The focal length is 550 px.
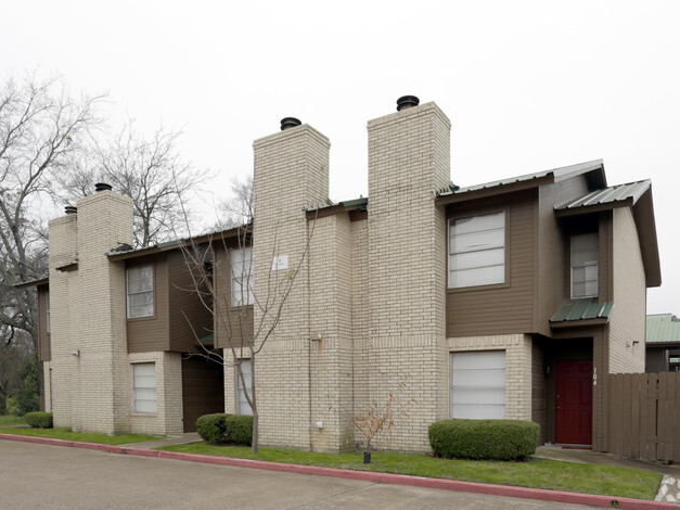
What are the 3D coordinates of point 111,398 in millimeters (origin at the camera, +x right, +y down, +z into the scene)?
(-6983, 4386, 16896)

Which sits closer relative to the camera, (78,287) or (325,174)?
(325,174)

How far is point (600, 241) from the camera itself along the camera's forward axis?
485 inches

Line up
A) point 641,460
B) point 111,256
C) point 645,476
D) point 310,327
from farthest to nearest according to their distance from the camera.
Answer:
point 111,256 → point 310,327 → point 641,460 → point 645,476

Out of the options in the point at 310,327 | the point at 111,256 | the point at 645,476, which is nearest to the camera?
the point at 645,476

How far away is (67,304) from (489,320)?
48.4 ft

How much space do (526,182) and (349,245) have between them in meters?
4.37

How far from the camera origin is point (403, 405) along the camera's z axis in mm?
11816

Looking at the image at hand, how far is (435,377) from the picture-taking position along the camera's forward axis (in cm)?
1143

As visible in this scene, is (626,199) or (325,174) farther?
(325,174)

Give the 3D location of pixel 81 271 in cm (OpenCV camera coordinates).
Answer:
(-845, 55, 1814)

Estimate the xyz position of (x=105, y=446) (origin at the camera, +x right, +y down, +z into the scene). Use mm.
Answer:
(-6159, 5033, 14558)

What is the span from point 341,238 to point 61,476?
7.53 metres

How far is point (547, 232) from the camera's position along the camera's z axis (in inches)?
463

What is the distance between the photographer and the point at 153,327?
16.9m

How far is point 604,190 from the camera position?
46.3 ft

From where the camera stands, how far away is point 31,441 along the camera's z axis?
55.4 ft

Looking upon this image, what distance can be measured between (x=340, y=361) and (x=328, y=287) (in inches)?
67.2

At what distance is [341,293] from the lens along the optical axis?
1276cm

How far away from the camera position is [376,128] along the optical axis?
42.1ft

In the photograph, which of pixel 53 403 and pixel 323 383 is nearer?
pixel 323 383

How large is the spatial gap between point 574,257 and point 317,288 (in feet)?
20.2

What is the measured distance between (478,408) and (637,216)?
340 inches
